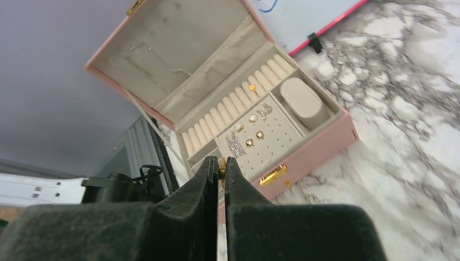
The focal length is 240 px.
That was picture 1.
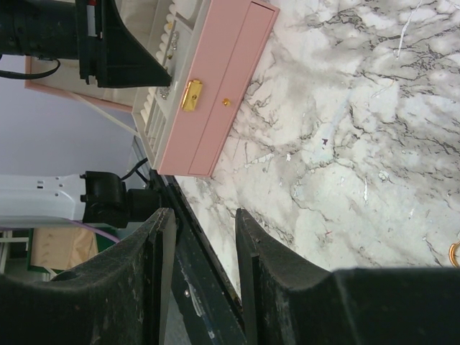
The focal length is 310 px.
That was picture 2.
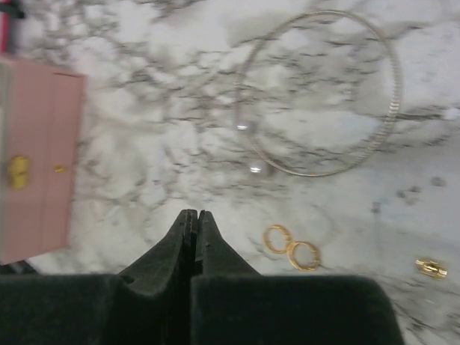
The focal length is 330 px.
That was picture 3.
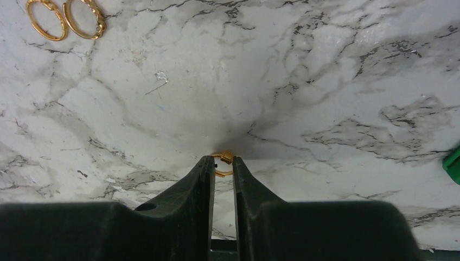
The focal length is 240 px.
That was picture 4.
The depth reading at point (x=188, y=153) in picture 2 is 0.403 m.
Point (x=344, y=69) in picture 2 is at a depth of 0.262 m.
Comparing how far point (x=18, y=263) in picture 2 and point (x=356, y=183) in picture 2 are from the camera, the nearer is point (x=356, y=183) in picture 2.
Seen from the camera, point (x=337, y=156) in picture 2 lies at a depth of 0.261 m.
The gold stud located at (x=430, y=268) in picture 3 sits 0.189 m from the camera.
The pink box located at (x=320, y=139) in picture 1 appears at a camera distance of 0.276 m.
